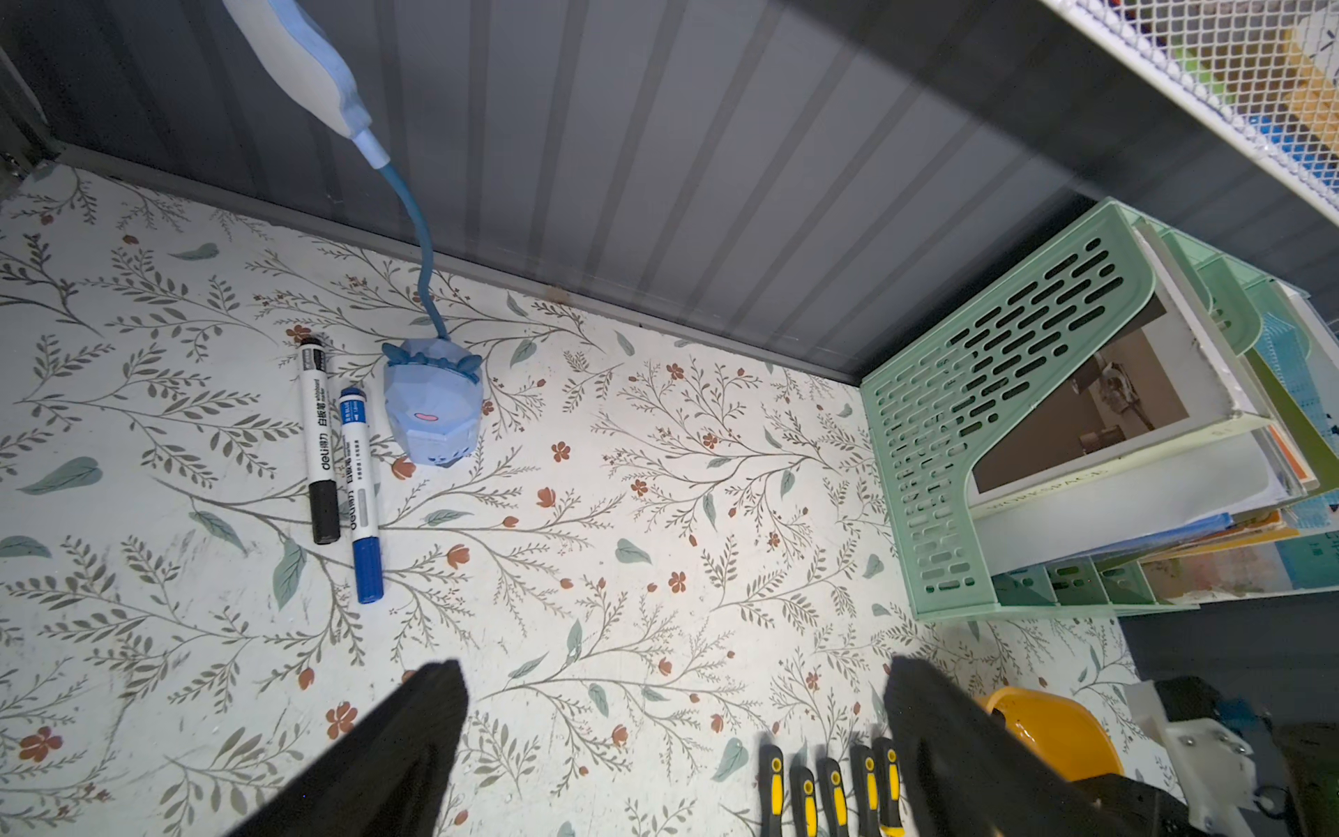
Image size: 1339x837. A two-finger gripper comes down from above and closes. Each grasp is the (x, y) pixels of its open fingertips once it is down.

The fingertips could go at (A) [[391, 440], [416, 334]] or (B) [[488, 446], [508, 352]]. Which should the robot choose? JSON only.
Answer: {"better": "A", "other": "slips"}

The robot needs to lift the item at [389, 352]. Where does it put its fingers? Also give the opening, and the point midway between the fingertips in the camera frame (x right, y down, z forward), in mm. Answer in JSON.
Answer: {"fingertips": [[363, 386], [500, 384]], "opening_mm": 79, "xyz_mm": [-150, -20, 303]}

